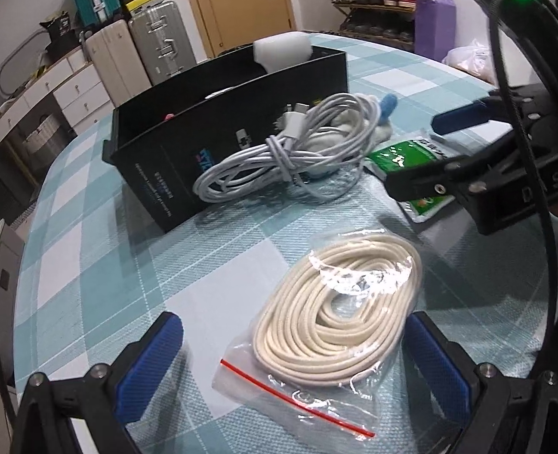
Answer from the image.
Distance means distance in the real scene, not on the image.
Operator: how far away is pixel x=325, y=378 from pixel x=237, y=417
Robot: Just about 47 millimeters.
Operator: For the log: distance between pixel x=251, y=312 and pixel x=229, y=331?
Robot: Around 16 millimeters.
Operator: I need to know which of pixel x=251, y=312 and pixel x=400, y=332 is farther from the camera.
Robot: My answer is pixel x=251, y=312.
Operator: Please report the distance between the lens and pixel x=237, y=417.
Robot: Roughly 99 millimeters.
Operator: I'm wondering how far pixel x=70, y=255 is from pixel x=400, y=332.
Robot: Somewhere around 270 millimeters.
Operator: What's nearer the camera in this picture, pixel x=283, y=150 or pixel x=325, y=378?
Robot: That would be pixel x=325, y=378.
Operator: What depth would a depth sensor at the camera report for pixel x=229, y=331?
Robot: About 128 millimeters.
